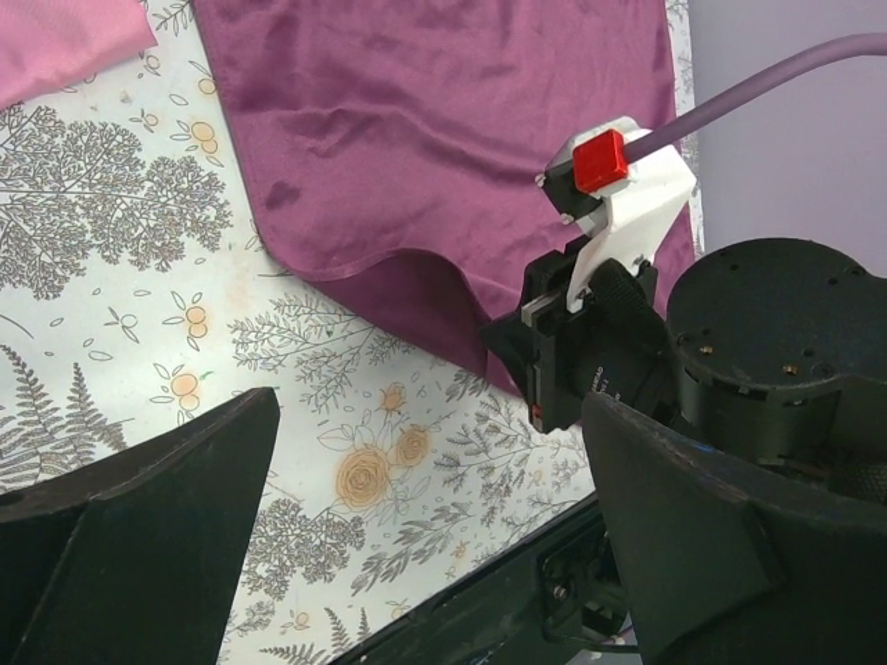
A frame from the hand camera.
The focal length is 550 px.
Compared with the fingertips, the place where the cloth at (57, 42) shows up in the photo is higher.
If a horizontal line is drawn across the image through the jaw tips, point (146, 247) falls above it.
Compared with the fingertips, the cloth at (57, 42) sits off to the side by 163 mm to the left.
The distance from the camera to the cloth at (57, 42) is 234 mm.
